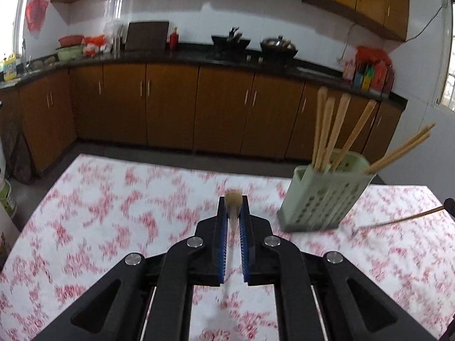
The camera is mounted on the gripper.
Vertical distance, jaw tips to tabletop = 0.183 m
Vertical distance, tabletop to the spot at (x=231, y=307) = 0.000 m
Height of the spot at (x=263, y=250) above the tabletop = 0.210 m
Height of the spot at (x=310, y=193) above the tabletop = 0.099 m
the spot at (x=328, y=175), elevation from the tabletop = 0.138 m
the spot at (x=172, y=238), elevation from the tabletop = 0.000 m
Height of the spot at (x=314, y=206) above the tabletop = 0.071 m
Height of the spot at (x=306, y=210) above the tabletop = 0.060 m
